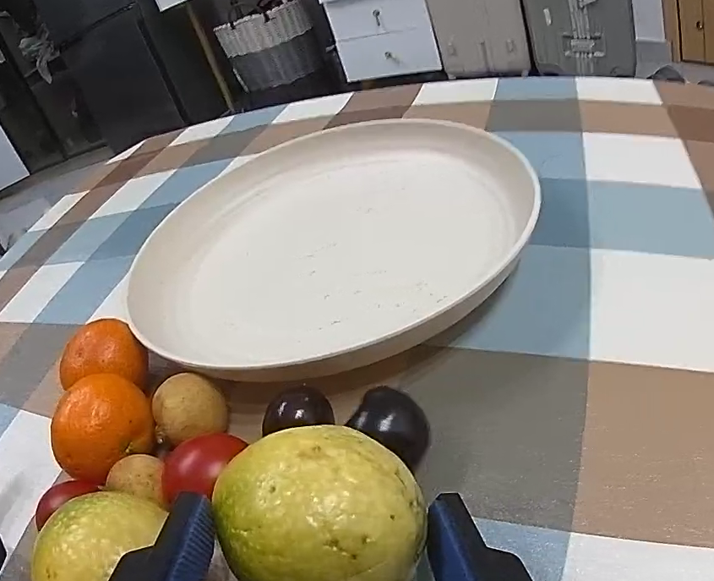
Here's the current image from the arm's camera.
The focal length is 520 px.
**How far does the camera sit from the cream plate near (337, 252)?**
Approximately 24.9 centimetres.

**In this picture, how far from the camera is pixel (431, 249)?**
Approximately 23.3 centimetres.

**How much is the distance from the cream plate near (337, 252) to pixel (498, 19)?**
Approximately 170.0 centimetres.

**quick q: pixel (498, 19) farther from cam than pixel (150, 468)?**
Yes.

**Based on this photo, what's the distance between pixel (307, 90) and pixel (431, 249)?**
Approximately 195.1 centimetres.

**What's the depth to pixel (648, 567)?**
Approximately 10.7 centimetres.

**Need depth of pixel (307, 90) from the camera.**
Approximately 199.8 centimetres.

